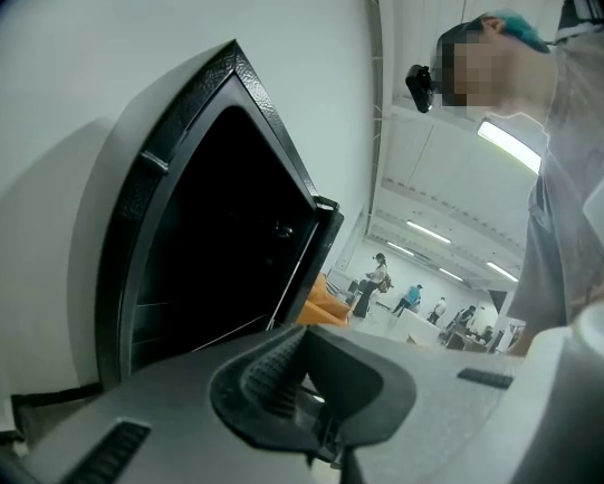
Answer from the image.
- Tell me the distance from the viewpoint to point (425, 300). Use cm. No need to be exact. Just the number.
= 433
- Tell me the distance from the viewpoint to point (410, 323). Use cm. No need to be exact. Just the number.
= 357
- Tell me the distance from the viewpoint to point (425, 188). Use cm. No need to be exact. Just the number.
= 252
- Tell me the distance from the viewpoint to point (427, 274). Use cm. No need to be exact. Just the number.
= 447
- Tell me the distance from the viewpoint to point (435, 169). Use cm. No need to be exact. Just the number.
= 199
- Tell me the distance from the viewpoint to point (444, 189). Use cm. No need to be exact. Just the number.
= 223
